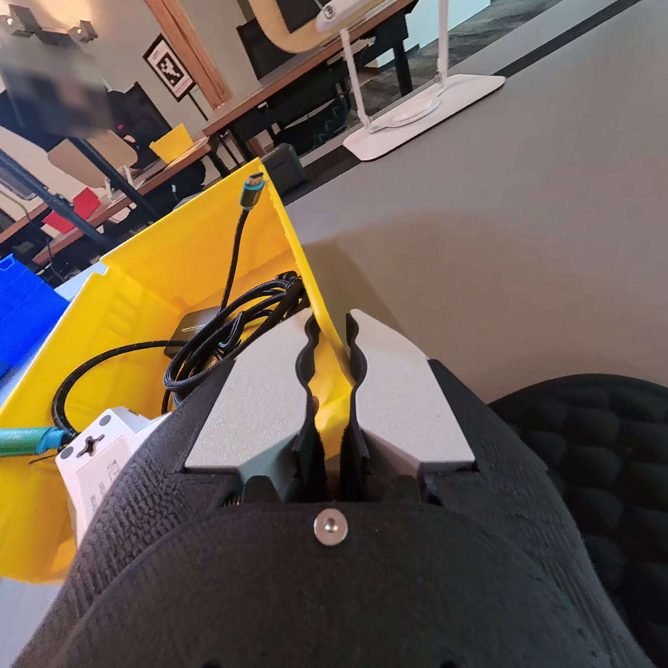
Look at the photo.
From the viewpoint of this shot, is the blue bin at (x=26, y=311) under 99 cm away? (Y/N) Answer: Y
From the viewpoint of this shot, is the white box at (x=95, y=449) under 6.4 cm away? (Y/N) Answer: N
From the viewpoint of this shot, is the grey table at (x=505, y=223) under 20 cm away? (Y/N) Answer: N
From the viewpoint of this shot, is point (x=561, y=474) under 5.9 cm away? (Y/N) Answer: N
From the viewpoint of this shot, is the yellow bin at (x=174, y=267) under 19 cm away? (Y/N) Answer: N
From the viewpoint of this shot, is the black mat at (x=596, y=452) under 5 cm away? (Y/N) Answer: N
